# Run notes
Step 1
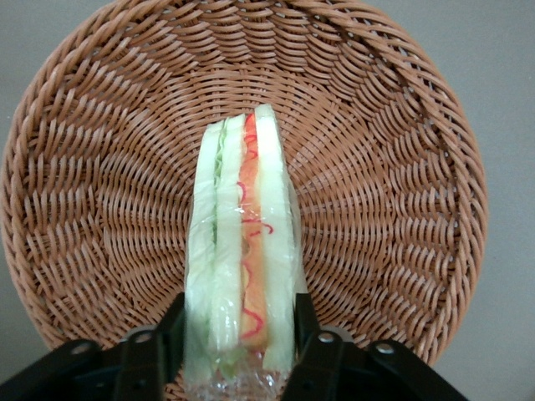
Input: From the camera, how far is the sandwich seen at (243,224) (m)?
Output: 0.153 meters
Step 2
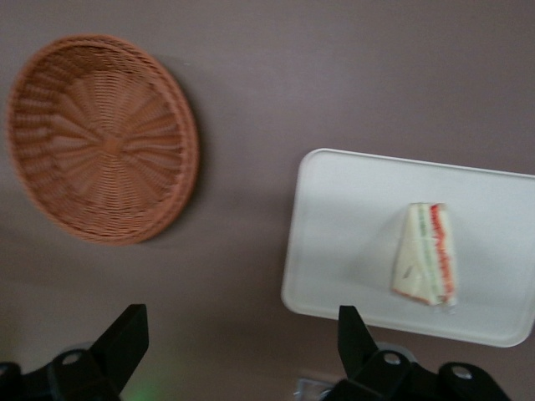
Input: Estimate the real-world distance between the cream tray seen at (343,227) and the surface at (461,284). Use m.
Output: 0.201 meters
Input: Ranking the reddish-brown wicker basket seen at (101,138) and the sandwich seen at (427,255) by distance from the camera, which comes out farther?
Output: The reddish-brown wicker basket
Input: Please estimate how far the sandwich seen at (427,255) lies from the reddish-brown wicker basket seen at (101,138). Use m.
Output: 0.499 meters
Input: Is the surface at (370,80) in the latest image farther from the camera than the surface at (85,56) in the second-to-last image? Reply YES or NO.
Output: YES
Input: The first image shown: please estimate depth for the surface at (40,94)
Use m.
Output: 0.187 meters
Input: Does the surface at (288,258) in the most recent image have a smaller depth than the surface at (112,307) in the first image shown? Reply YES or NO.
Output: NO
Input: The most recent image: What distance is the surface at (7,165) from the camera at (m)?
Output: 0.538 meters
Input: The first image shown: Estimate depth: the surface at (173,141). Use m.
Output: 0.229 meters
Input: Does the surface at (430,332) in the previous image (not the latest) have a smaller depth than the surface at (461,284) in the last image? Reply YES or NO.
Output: YES
